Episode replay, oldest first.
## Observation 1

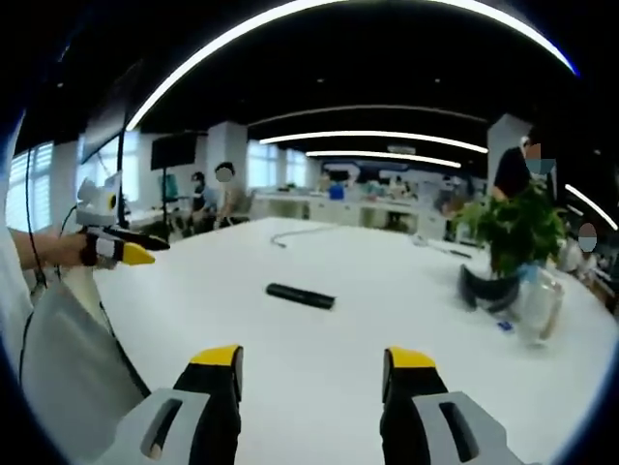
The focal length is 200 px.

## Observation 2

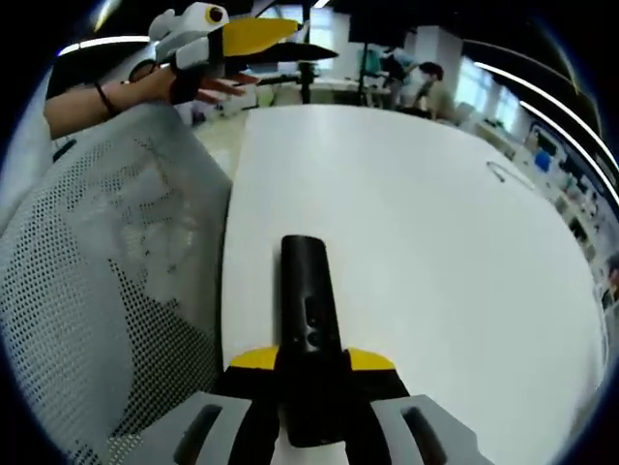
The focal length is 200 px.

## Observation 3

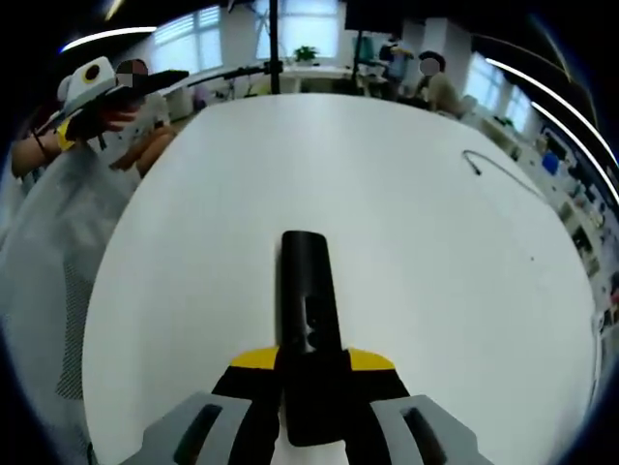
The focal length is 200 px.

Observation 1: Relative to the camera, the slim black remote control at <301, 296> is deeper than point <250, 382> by 19.6 centimeters.
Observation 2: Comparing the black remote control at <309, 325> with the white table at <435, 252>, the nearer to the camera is the black remote control.
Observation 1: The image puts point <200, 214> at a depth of 247.6 centimeters.
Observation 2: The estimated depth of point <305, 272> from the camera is 13.3 centimeters.
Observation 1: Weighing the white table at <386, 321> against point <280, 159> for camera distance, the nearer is the white table at <386, 321>.
